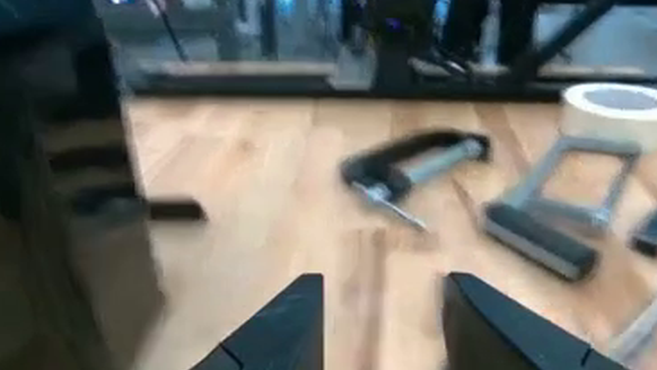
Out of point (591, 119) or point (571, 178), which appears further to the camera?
point (591, 119)

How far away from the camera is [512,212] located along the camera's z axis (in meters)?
0.43

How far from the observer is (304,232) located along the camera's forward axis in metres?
0.45

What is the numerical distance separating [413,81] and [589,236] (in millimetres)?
369

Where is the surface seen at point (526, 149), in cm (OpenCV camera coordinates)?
(20.1, -3.5, 58.5)

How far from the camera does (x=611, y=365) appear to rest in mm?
68

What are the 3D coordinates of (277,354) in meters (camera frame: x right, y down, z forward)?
(-0.006, 0.021, 0.071)

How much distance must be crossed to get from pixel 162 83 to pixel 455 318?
29.62 inches

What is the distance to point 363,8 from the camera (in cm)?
70.2

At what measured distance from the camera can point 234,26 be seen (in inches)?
89.49

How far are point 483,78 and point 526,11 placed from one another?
0.51m

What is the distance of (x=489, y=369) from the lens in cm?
8.2

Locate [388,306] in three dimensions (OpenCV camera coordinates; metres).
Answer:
(0.038, 0.076, 0.363)

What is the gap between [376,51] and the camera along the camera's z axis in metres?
0.73

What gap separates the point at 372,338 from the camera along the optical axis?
33.5cm

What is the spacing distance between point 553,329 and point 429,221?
1.258 feet

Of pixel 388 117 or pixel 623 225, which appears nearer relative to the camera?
pixel 623 225

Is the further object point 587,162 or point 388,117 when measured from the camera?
point 388,117

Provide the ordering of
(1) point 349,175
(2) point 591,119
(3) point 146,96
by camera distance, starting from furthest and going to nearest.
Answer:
(3) point 146,96
(2) point 591,119
(1) point 349,175

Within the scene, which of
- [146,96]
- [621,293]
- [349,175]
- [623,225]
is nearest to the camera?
[621,293]

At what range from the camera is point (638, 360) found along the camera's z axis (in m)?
0.31

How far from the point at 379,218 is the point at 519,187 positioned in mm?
125

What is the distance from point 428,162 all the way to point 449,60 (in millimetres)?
283
